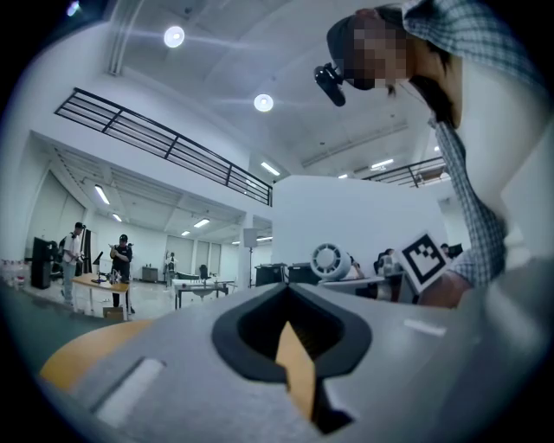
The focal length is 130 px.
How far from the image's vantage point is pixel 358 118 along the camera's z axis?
3.174m

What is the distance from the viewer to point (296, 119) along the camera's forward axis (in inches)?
138.47

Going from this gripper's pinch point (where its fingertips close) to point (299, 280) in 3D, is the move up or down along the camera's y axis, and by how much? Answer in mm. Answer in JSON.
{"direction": "down", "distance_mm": 892}

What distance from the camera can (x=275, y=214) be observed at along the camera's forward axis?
3.388m

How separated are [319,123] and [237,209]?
12.445 ft

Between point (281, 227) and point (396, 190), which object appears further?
point (281, 227)

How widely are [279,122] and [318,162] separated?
2.401 metres

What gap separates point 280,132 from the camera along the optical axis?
13.063ft

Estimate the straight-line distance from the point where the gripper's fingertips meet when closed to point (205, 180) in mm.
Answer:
2700

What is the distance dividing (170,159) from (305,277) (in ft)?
10.346

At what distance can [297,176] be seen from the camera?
326.8 centimetres

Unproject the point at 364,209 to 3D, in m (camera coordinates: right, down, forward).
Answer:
(1.598, -0.199, 2.208)

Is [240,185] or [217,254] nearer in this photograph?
[240,185]

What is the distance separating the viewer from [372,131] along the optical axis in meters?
3.515

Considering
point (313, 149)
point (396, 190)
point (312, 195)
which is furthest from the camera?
point (313, 149)

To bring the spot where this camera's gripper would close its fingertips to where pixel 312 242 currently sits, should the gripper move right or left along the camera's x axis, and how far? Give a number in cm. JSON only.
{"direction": "right", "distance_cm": 65.5}

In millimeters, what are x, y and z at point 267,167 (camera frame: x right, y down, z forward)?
(-476, -2080, 4885)

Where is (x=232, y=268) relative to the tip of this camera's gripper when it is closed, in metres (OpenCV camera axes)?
(-2.119, 2.094, 5.287)

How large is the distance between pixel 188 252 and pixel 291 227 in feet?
14.954

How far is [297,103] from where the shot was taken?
9.853 feet

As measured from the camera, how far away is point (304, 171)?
5611 millimetres

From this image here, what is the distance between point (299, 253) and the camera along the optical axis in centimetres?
273.5

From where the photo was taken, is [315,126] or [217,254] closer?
[315,126]

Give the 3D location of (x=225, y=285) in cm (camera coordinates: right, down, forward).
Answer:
(-104.8, 124.8, 225.0)

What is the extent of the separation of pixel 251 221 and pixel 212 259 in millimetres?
3625

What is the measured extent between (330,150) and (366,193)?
3.317 metres

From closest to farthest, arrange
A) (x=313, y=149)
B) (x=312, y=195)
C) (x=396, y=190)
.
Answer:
1. (x=396, y=190)
2. (x=312, y=195)
3. (x=313, y=149)
